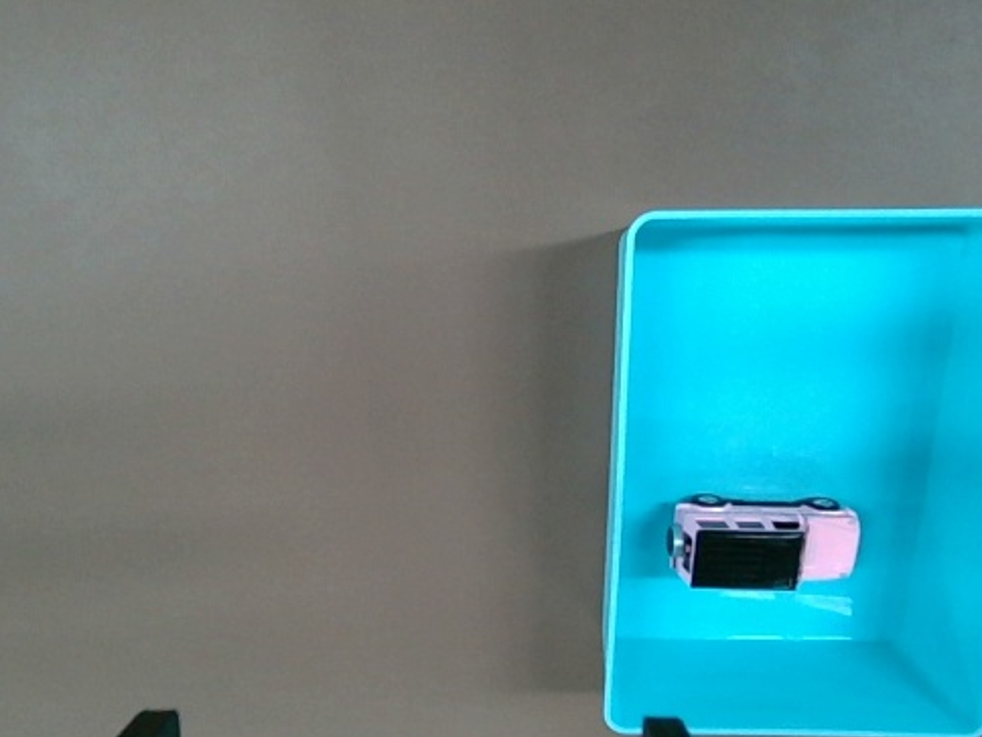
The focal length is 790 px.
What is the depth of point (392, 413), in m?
0.556
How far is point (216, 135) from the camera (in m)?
0.508
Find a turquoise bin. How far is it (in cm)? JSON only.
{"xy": [863, 358], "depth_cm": 52.4}
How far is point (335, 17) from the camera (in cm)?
48.5
